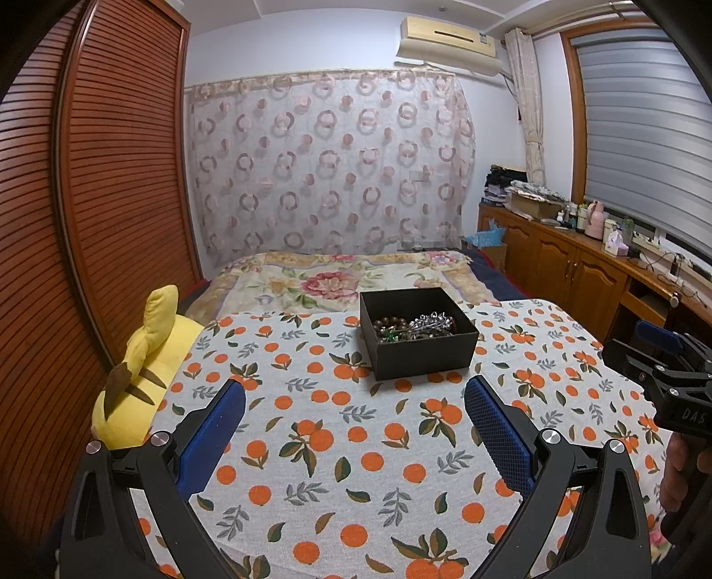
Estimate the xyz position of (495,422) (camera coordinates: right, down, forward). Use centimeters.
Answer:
(4.8, 4.1, 8.0)

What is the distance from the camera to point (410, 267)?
4.581 feet

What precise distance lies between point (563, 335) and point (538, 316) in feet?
0.22

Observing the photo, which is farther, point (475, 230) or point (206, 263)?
point (475, 230)

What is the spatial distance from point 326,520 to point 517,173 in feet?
8.02

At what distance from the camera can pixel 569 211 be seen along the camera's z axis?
1422 mm

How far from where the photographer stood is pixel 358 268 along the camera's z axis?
1372 mm

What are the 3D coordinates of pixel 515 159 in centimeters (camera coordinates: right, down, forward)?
(143.5, -130.0, 191.6)

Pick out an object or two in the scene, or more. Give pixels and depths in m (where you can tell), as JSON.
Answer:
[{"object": "slatted wooden wardrobe", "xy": [89, 222]}, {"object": "yellow plush toy", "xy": [137, 379], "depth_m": 0.401}, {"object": "floral blanket", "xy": [347, 278], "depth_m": 1.285}, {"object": "black open box", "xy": [418, 351], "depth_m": 0.305}, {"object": "wooden cabinet", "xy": [578, 263], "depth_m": 1.157}, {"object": "orange-print tablecloth", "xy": [337, 450], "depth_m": 0.236}]

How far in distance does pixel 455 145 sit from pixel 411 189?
55.3cm

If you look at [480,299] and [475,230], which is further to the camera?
[475,230]

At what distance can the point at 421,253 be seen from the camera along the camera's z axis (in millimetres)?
1518

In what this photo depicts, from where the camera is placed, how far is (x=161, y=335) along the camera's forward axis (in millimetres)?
471

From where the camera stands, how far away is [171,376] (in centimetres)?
46.6

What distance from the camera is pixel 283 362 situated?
351 mm

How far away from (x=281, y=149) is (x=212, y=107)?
2.374ft

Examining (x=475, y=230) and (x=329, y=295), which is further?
(x=475, y=230)

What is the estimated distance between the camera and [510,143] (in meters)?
1.86
